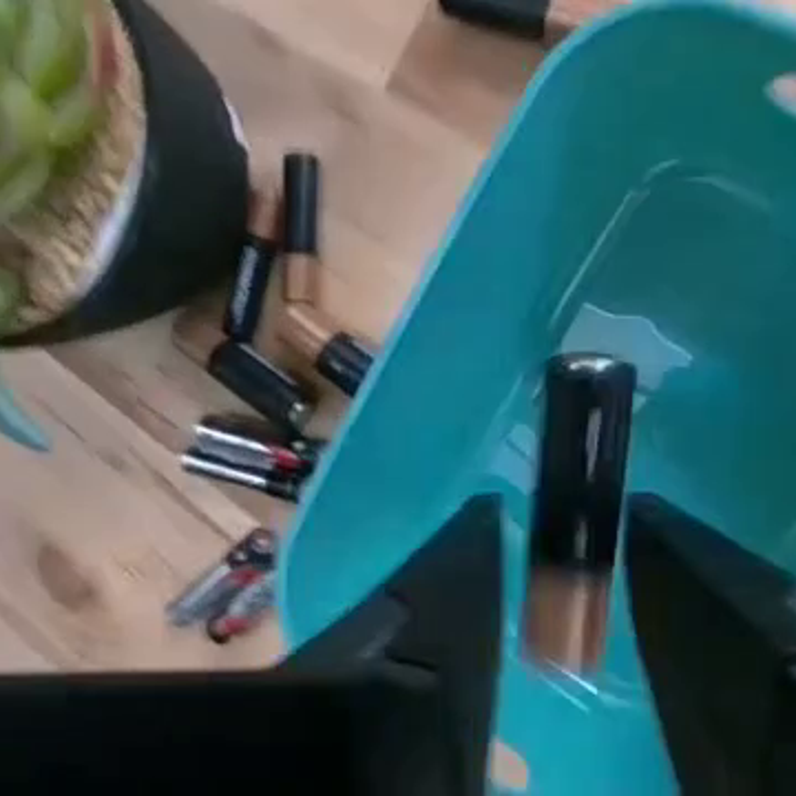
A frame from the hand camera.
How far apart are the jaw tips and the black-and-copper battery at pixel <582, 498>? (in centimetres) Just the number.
0.8

